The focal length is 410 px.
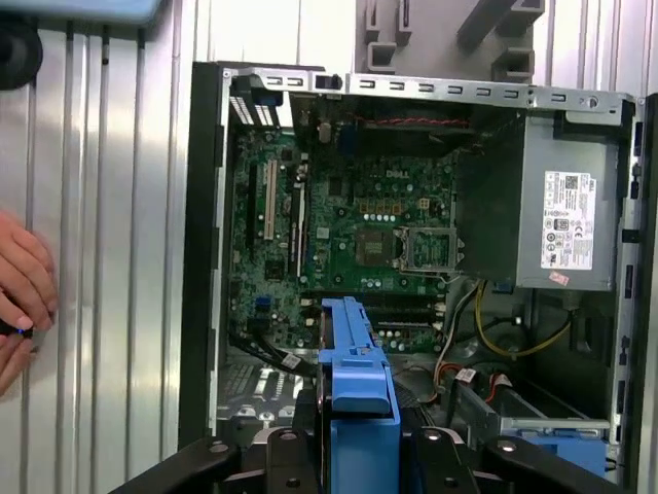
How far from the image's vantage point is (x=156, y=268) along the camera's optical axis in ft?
1.554

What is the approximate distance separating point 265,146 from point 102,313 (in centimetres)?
27.0

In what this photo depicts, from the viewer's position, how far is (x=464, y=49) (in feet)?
1.557

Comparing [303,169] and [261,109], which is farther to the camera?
[303,169]

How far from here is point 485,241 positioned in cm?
39.3

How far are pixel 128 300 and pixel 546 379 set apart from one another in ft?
1.545

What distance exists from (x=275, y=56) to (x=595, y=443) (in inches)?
19.47

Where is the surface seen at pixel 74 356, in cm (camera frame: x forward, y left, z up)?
(46.9, 29.3, -12.2)

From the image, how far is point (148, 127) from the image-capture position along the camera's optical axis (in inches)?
18.67

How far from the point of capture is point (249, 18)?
478 mm

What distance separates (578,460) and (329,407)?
11.26 inches

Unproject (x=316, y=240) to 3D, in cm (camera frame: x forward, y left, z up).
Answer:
(46.0, 1.2, 1.3)

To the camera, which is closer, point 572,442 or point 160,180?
point 572,442

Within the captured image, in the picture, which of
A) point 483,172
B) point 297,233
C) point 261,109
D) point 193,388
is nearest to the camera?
point 193,388

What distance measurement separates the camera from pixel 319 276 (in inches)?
18.11

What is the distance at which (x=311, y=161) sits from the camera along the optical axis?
1.504 ft

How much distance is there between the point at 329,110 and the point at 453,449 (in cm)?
29.2

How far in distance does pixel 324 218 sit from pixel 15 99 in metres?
0.385

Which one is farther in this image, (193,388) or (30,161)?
(30,161)

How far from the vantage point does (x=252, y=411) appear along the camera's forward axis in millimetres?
337

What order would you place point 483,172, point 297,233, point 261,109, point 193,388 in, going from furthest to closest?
point 297,233, point 483,172, point 261,109, point 193,388

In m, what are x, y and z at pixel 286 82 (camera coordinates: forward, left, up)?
(0.303, 0.030, 0.125)

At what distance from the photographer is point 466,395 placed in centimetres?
39.1
